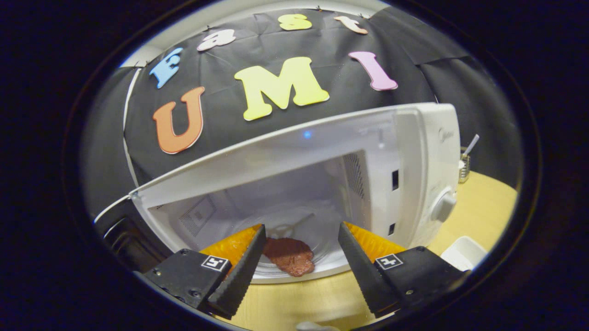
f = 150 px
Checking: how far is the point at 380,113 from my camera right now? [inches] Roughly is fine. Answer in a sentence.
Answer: The distance from the camera to the point at 380,113 comes out to 4 in.
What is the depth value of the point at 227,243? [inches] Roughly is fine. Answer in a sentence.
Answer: Judging by eye, the point at 227,243 is 4 in from the camera.
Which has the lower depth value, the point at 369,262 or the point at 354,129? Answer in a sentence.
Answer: Of the point at 369,262 and the point at 354,129, the camera is closer to the point at 369,262.
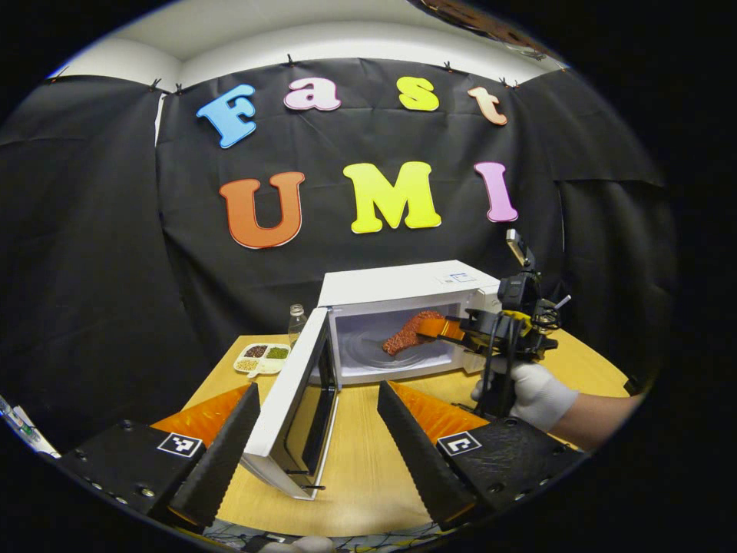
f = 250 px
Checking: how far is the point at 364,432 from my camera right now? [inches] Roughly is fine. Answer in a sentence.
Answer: The distance from the camera to the point at 364,432 comes out to 15 in.
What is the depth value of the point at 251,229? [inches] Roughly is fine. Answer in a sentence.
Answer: Judging by eye, the point at 251,229 is 30 in from the camera.
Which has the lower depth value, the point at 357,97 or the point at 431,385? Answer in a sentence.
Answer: Of the point at 357,97 and the point at 431,385, the camera is closer to the point at 431,385.
